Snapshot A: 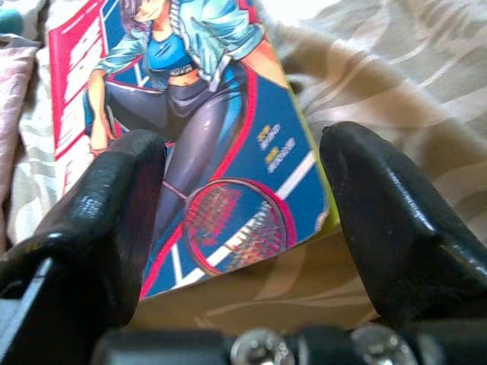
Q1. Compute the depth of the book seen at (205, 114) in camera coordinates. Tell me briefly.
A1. About 6.0 in.

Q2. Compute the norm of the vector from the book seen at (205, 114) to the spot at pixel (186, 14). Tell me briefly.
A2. Around 2.9 in.

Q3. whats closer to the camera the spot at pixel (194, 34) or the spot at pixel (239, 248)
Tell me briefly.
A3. The spot at pixel (239, 248), I think.

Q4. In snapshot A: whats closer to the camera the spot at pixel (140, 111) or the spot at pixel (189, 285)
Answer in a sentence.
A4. That would be the spot at pixel (189, 285).

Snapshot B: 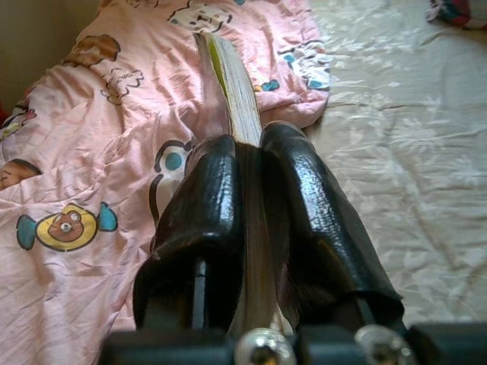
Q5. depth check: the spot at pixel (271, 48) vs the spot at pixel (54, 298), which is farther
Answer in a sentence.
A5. The spot at pixel (271, 48) is more distant.

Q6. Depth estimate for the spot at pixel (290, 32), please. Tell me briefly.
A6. Estimated at 31.6 in.

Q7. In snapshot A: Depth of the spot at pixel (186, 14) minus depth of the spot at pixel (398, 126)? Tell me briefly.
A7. Around 2.6 in, I think.

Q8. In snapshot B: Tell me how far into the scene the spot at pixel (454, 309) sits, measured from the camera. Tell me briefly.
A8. Depth: 14.5 in.

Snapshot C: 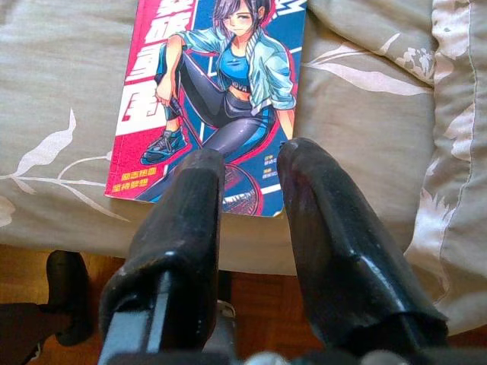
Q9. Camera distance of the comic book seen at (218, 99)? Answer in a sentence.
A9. I'd estimate 9.7 in.

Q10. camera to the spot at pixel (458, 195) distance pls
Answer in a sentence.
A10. The depth is 7.8 in.

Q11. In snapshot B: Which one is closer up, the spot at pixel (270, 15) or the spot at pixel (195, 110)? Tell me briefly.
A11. The spot at pixel (195, 110), by the look of it.

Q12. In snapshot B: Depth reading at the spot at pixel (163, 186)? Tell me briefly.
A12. Roughly 16.9 in.

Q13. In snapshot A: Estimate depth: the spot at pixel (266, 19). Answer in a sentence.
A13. The camera is 6.1 in from the spot at pixel (266, 19).

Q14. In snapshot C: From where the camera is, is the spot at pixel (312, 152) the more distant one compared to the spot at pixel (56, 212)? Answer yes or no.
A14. No

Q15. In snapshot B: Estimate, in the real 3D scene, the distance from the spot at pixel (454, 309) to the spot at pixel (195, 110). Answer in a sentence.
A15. It's about 17.4 in.

